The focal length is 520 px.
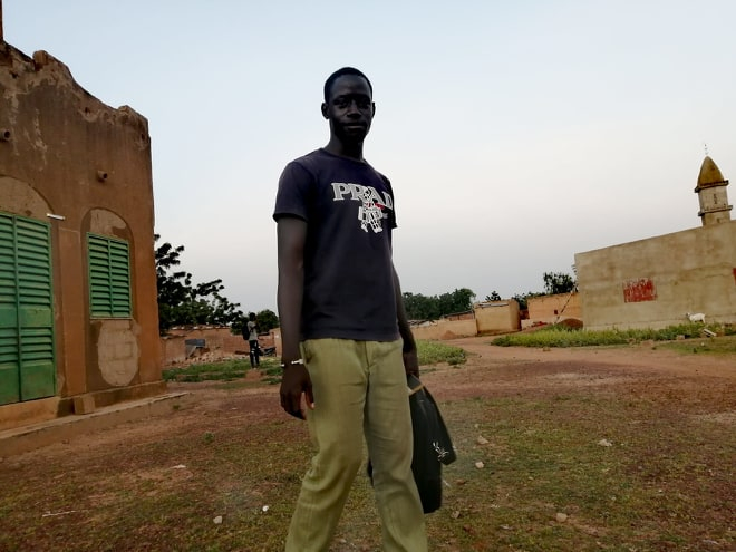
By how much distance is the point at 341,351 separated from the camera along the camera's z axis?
68.3 inches

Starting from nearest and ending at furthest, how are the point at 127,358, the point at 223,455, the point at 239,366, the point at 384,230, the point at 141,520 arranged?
the point at 384,230 < the point at 141,520 < the point at 223,455 < the point at 127,358 < the point at 239,366

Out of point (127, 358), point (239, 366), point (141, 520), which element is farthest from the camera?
point (239, 366)

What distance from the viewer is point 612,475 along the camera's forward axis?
3242 mm

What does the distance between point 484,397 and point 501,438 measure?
2.36 m

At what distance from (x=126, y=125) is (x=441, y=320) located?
26862mm

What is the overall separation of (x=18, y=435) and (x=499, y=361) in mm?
9753

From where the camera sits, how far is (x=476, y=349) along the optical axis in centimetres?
1817

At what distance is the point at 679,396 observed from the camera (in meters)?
5.89

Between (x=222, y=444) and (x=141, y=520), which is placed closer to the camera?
(x=141, y=520)

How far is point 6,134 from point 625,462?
23.4 ft

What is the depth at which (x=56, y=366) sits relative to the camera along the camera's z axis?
21.2 feet

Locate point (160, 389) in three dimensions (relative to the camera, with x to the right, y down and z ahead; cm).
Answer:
(-336, 184, 840)

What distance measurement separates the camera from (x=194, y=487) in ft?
11.7

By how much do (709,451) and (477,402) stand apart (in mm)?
2903

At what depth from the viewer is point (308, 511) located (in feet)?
5.62

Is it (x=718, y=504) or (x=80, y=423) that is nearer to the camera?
(x=718, y=504)

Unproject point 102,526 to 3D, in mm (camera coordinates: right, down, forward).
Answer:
(-1511, 1426, 2957)

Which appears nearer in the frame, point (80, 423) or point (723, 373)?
point (80, 423)

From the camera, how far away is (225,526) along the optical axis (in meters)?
2.79

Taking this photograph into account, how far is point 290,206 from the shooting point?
5.91 ft

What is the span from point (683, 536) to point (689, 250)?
59.0 ft

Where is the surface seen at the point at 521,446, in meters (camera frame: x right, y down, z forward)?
(1.19, 1.32, 4.04)
